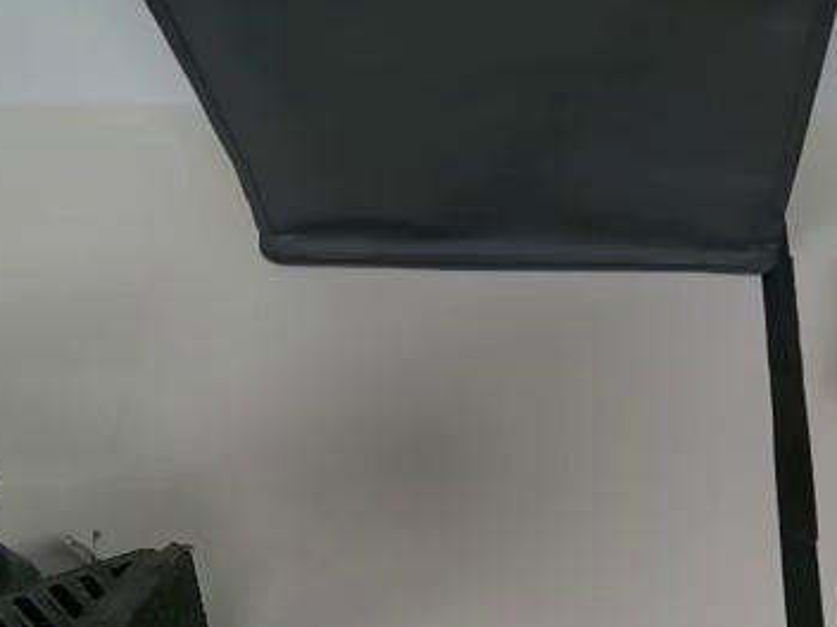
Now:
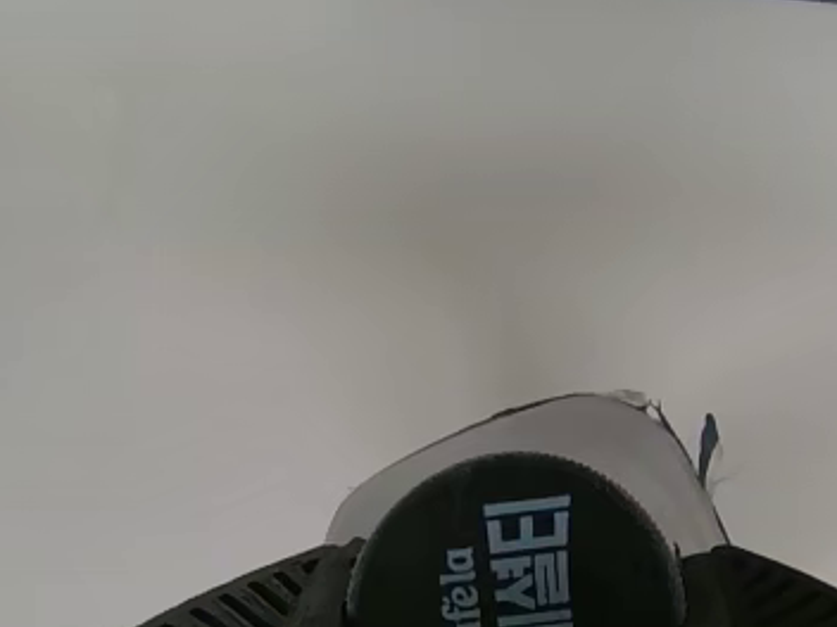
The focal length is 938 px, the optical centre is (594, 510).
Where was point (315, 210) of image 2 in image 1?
[263, 432]
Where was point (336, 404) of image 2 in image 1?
[283, 559]
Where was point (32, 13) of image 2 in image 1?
[63, 329]
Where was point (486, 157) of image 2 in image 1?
[382, 388]
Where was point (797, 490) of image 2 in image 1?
[619, 579]
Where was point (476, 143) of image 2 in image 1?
[374, 379]
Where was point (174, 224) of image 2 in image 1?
[163, 452]
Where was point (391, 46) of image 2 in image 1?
[313, 326]
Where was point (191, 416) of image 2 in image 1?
hidden
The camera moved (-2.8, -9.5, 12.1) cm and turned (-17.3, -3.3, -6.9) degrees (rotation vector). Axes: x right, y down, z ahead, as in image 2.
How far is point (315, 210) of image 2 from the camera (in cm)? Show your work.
Same point in image 1: (263, 432)
Lens distortion: small
With the camera's turn undone = (263, 432) rotated by (17.3, 3.3, 6.9) degrees = (329, 95)
Disparity in y = 95 - 210 = -115 px
Pixels from centre = 95 - 510 = -415 px
Depth = (focal length * move down - pixels from centre * move ahead) / disparity = (938 * (-9.5) - (-415) * 12.1) / (-115) = (-8911 - (-5021.5)) / (-115) = -3889.5 / (-115) = 33.8 cm
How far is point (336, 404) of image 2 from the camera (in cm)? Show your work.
Same point in image 1: (283, 559)
Lens distortion: small
With the camera's turn undone = (283, 559) rotated by (17.3, 3.3, 6.9) degrees = (346, 237)
Disparity in y = 237 - 404 = -167 px
Pixels from centre = 237 - 510 = -273 px
Depth = (focal length * move down - pixels from centre * move ahead) / disparity = (938 * (-9.5) - (-273) * 12.1) / (-167) = (-8911 - (-3303.3)) / (-167) = -5607.7 / (-167) = 33.6 cm
